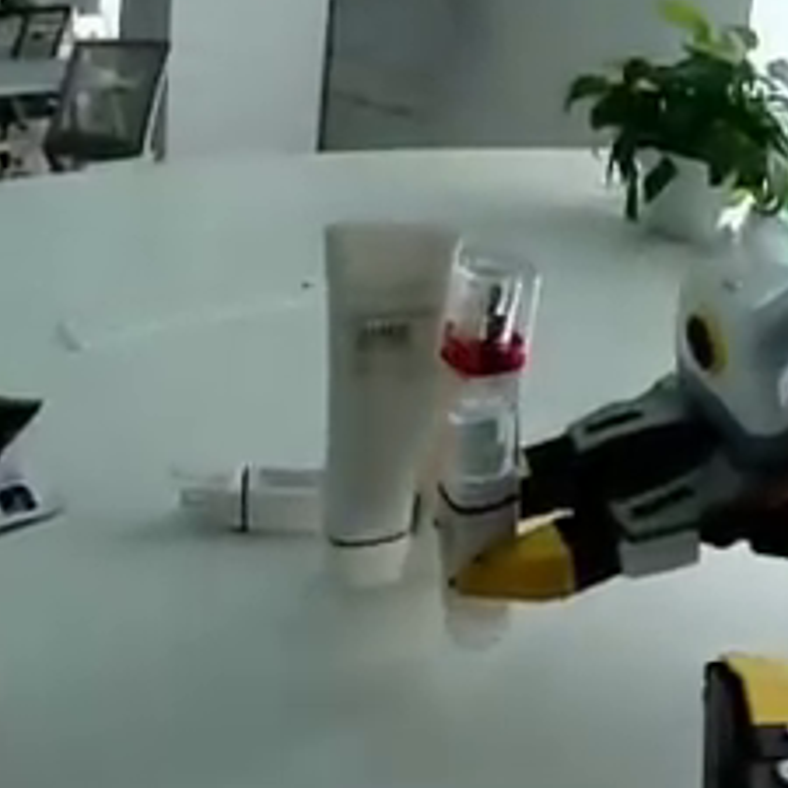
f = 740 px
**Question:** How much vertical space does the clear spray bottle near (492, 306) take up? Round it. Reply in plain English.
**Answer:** It stands 16 centimetres high.

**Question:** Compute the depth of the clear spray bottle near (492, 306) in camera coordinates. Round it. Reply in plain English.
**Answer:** Maybe 33 centimetres.

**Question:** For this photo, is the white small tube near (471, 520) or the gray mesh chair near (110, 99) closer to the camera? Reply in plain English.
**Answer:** The white small tube is the nearer one.

